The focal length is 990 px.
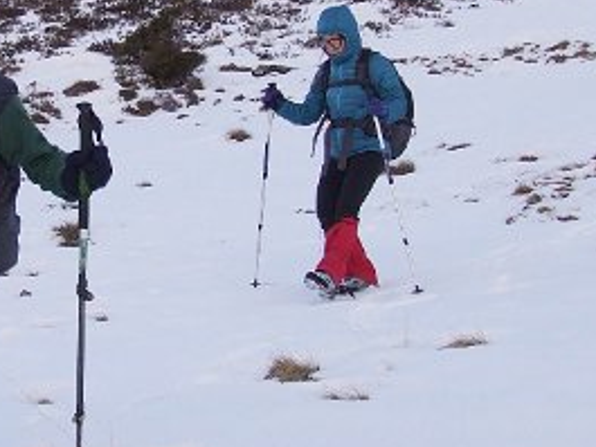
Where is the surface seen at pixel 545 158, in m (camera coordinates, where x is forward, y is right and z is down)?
(11.19, 2.62, -0.70)

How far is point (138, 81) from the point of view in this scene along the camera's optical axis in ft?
56.2

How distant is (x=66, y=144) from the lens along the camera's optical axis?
45.4ft

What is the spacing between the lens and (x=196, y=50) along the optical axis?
18314 millimetres

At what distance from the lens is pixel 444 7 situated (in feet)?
67.7

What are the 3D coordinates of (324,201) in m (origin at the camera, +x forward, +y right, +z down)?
(7.89, 0.20, -0.18)

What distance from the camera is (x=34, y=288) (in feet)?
27.3

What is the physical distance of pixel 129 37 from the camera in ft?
62.0

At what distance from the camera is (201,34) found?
19572 mm

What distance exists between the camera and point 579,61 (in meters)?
15.9

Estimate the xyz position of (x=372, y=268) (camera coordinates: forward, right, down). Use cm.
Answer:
(772, 55, 34)

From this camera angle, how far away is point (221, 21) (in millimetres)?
20383
